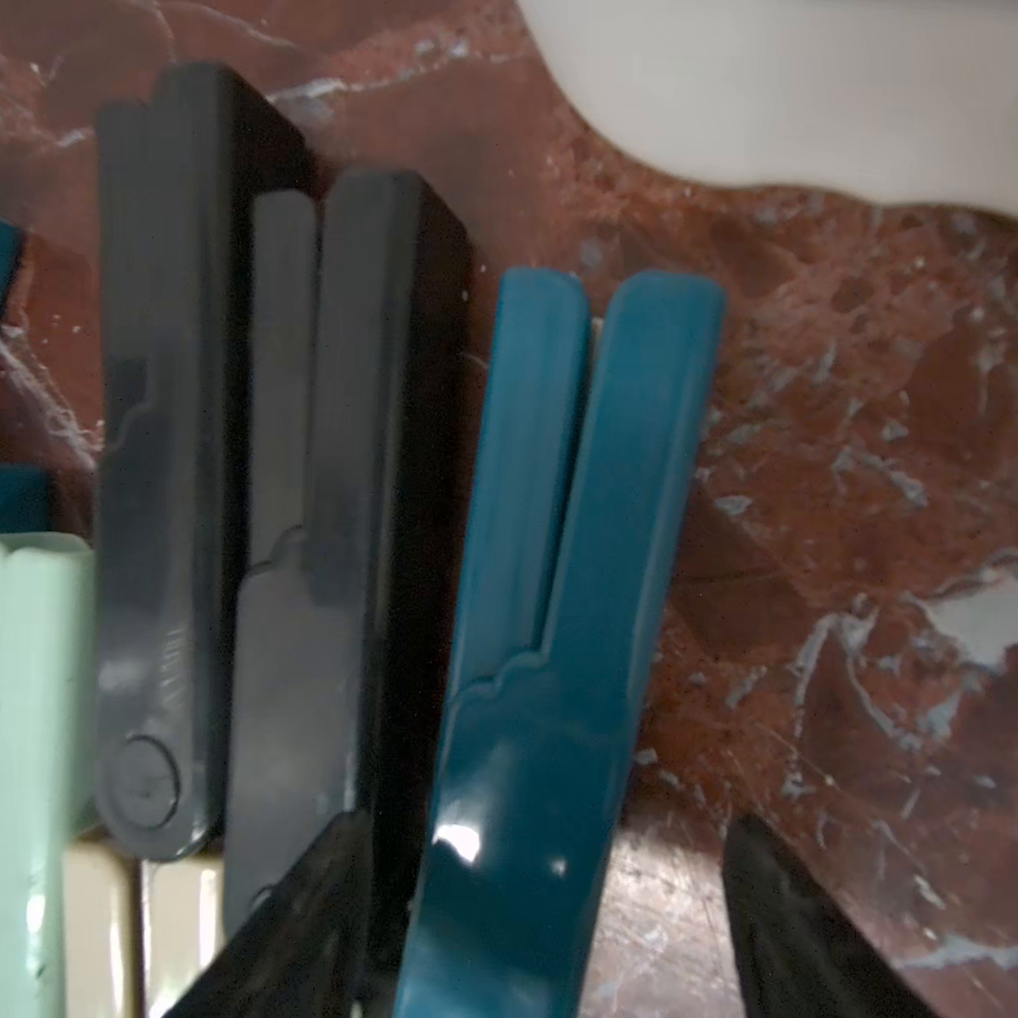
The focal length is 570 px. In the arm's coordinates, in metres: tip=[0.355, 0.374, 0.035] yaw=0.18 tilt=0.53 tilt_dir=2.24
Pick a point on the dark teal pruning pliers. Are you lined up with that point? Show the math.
Dark teal pruning pliers: pixel (574, 494)
Going straight down, the gripper lands at: (544, 838)
Offset right in the picture ≈ 0.006 m
Offset up in the picture ≈ 0.053 m
Picture right, in the arm's axes = (cos(yaw), sin(yaw)) = (cos(0.18), sin(0.18)) = (0.984, 0.179)
Picture up, in the arm's axes = (-sin(yaw), cos(yaw)) = (-0.179, 0.984)
Move = offset right × picture right + offset up × picture up = 0.006 × (0.984, 0.179) + 0.053 × (-0.179, 0.984) = (-0.004, 0.053) m
Target = tip + move = (0.355, 0.374) + (-0.004, 0.053) = (0.351, 0.427) m
Distance to move = √((-0.004)² + 0.053²) = 0.053 m
Lined up (within 0.02 m)? 0.053 ≥ 0.02, so no
